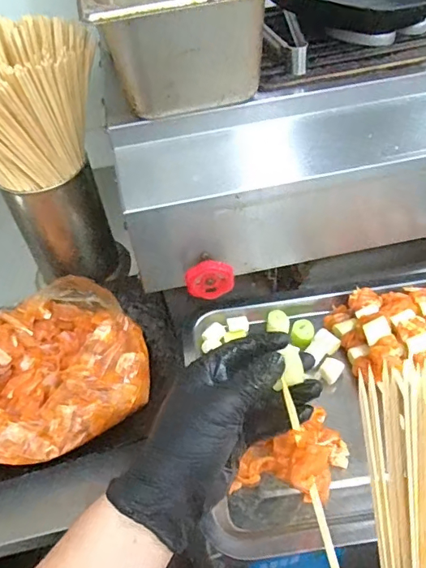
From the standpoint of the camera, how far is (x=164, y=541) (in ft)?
1.046

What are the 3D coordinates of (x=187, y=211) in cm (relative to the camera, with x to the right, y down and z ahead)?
(-2.4, -6.8, 44.5)

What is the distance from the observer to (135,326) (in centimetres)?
49.2

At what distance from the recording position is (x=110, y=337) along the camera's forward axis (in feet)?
1.517

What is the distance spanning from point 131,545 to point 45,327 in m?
0.273

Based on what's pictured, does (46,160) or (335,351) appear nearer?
(46,160)

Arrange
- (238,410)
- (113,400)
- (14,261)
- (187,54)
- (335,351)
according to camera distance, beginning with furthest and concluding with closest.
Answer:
(14,261), (335,351), (113,400), (187,54), (238,410)

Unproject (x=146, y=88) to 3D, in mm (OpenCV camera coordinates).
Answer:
(-56, -164, 398)

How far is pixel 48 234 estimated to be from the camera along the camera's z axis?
0.527 meters

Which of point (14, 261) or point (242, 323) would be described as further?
point (14, 261)

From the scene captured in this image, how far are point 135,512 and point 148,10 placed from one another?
0.344 metres

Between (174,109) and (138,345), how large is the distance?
22.7cm

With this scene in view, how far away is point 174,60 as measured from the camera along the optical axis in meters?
0.384

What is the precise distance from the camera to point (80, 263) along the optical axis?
563mm

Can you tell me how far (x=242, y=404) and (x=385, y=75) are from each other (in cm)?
34.0

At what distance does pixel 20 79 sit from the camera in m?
0.384

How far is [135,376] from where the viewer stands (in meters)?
0.455

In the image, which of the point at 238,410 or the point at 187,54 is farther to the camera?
the point at 187,54

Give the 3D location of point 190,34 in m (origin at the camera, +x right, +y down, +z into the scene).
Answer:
(-0.018, -0.196, 0.373)

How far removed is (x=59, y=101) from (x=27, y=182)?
0.092 m

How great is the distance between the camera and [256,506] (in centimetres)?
41.0

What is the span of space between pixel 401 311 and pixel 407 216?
0.532ft

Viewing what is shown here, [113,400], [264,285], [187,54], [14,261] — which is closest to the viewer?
[187,54]
